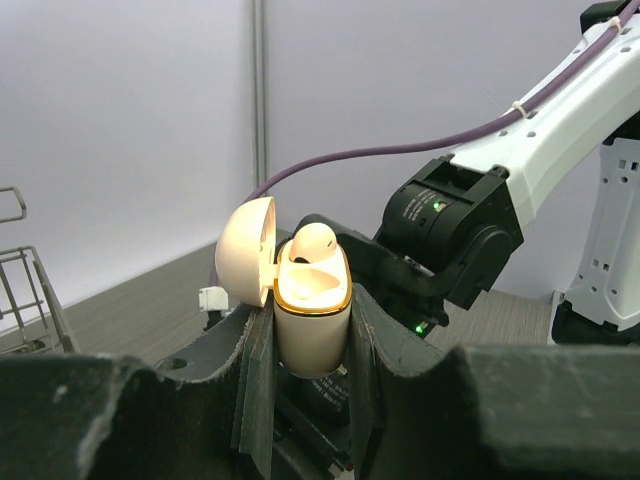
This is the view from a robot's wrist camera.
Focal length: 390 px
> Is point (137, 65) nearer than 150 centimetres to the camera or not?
Yes.
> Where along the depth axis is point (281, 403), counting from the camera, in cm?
27.1 centimetres.
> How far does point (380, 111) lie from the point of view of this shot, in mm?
818 millimetres.
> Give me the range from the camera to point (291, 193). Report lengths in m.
1.015 metres.
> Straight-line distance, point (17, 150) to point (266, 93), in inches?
21.6 inches.
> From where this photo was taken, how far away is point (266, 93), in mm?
961 millimetres.
